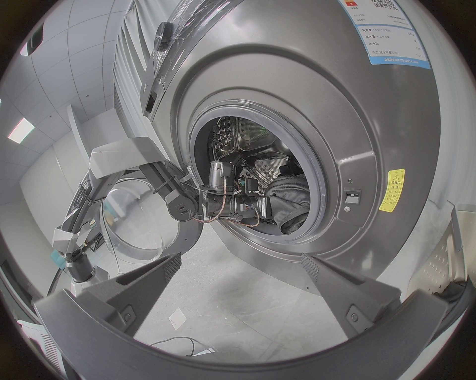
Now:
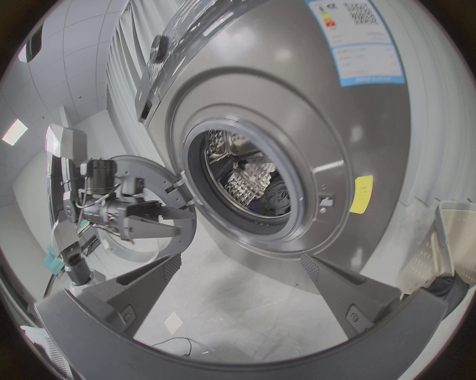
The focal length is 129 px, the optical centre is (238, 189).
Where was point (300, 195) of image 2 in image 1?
[323, 190]
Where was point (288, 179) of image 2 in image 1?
[310, 172]
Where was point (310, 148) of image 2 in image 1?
[335, 136]
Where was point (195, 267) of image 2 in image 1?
[201, 265]
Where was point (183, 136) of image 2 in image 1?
[189, 126]
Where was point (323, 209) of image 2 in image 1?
[347, 207]
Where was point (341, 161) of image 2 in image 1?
[371, 152]
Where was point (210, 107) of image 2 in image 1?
[219, 93]
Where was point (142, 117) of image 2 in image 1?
[147, 110]
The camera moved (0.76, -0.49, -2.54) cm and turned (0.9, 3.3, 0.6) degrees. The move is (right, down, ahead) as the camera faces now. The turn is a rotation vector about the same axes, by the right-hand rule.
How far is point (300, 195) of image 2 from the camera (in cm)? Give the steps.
Match in image 1: (323, 190)
Lens distortion: too large to triangulate
Estimated depth ≈ 18.2 cm
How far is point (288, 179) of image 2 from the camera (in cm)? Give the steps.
Match in image 1: (310, 172)
Lens distortion: too large to triangulate
Estimated depth ≈ 17.9 cm
